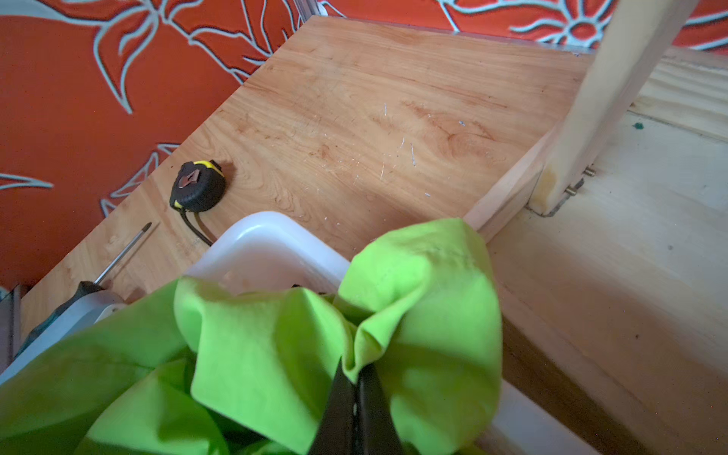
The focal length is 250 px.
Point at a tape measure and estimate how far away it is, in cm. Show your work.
Position in the image: (197, 185)
Opposite edges: (171, 192), (216, 204)
Apparent size = √((216 - 171)² + (204 - 192)²) = 47 px
Real size ≈ 6.2 cm
Depth = focal length · real size / apparent size = 250 · 6.2 / 47 = 33.0 cm
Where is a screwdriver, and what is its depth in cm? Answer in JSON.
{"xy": [122, 252], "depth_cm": 37.9}
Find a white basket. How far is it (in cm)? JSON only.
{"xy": [271, 236], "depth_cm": 17.6}
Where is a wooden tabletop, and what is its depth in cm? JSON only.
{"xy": [374, 118], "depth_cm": 34.0}
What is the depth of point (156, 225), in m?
0.388
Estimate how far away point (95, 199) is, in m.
0.462
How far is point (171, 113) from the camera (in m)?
0.486
